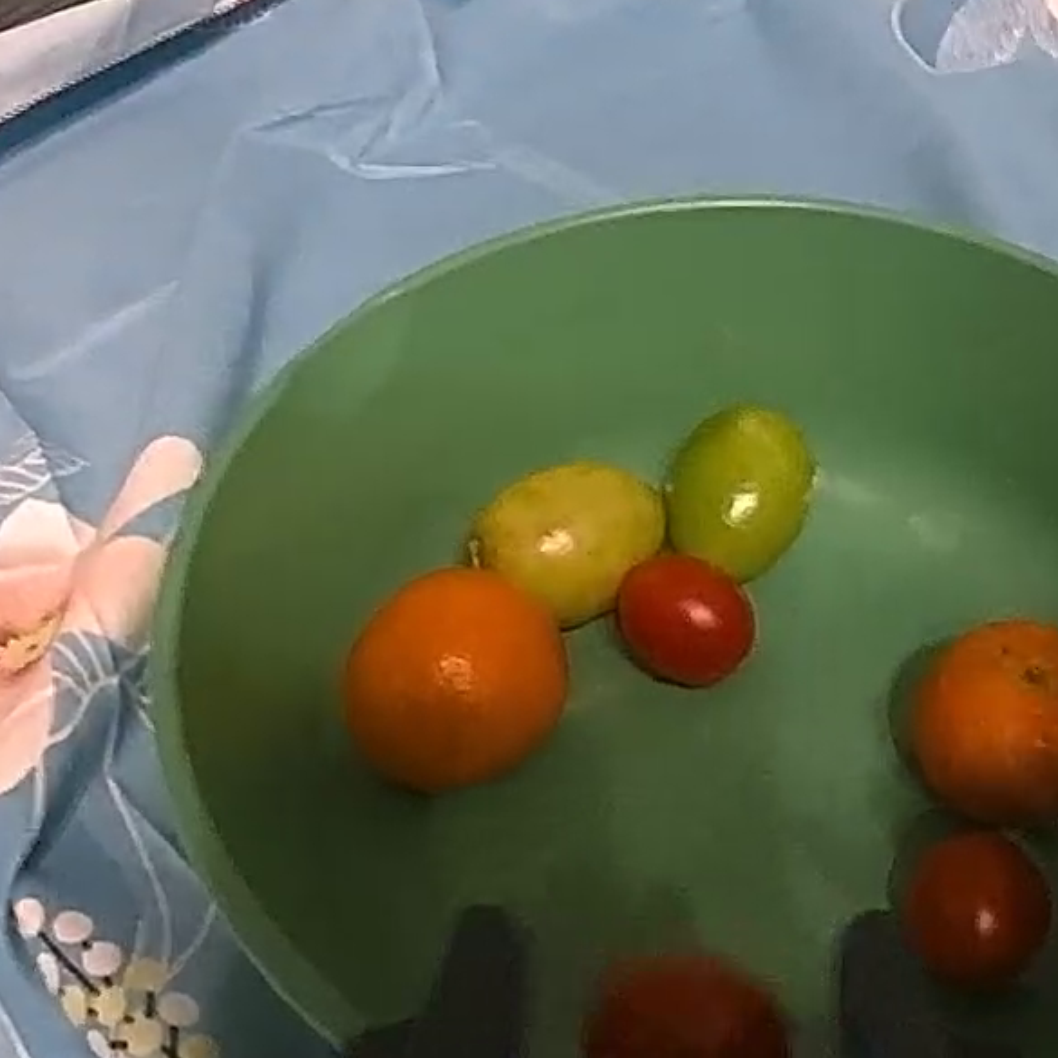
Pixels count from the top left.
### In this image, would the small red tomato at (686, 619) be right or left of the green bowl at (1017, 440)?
left

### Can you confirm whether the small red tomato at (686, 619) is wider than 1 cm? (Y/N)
Y

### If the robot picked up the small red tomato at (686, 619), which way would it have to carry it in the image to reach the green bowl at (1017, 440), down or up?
up

